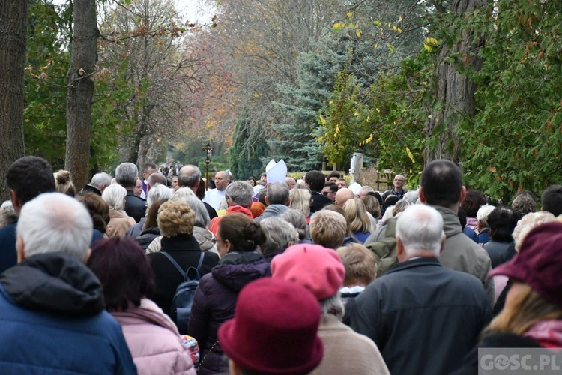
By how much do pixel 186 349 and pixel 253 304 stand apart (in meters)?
1.70

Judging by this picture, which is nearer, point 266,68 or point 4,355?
point 4,355

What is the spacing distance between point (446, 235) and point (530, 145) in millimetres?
6671

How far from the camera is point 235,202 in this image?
28.4 feet

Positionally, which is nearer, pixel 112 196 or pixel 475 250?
pixel 475 250

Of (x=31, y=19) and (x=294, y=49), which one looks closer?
(x=31, y=19)

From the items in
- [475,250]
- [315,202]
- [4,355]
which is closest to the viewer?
[4,355]

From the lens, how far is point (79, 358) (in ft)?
9.58

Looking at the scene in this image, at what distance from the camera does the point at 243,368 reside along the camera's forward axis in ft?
7.54

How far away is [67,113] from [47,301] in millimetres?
10284

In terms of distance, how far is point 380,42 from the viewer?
16469 mm

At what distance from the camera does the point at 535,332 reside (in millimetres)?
2320

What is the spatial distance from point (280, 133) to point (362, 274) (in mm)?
35890

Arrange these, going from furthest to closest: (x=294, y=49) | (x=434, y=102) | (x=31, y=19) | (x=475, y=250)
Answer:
(x=294, y=49) > (x=31, y=19) > (x=434, y=102) > (x=475, y=250)

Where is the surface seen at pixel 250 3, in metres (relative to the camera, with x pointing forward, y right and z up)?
(44.53, -1.80, 10.90)

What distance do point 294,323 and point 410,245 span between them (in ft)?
6.46

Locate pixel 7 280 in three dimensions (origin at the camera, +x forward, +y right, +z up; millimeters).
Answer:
(2869, -1045, -353)

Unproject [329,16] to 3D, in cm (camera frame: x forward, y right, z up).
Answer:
(3762, 242, 857)

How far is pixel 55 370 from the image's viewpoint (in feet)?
9.50

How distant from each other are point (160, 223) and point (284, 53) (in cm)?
3635

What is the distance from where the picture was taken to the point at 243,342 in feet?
7.51

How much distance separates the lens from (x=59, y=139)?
18.5 m

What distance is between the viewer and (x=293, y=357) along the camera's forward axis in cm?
228
